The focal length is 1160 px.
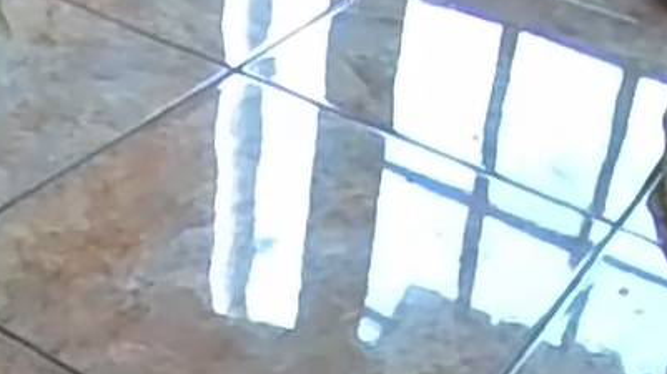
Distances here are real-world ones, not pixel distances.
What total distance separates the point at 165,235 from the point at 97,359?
0.464 ft

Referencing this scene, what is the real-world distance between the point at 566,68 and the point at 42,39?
3.429 ft

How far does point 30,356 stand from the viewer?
2.592 ft

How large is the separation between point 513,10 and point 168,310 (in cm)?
67.8

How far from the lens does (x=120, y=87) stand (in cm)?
109.3

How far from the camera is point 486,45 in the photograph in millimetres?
2018

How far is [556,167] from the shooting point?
1.958 meters

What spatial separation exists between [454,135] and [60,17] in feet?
3.378

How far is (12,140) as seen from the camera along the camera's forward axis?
39.54 inches

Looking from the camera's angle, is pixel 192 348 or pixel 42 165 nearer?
pixel 192 348

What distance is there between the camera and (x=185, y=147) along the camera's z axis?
1.016 meters

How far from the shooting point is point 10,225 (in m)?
0.905

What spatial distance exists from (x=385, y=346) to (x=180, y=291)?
0.157 meters

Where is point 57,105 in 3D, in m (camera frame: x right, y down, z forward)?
(-0.251, -0.074, 1.055)

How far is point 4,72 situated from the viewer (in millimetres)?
1093

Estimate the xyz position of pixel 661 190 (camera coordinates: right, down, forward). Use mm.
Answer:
(285, 3, 1009)

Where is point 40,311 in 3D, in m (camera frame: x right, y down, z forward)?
(-0.207, 0.088, 0.829)

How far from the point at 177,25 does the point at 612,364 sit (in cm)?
59.3

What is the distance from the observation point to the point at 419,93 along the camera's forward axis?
2.115 m
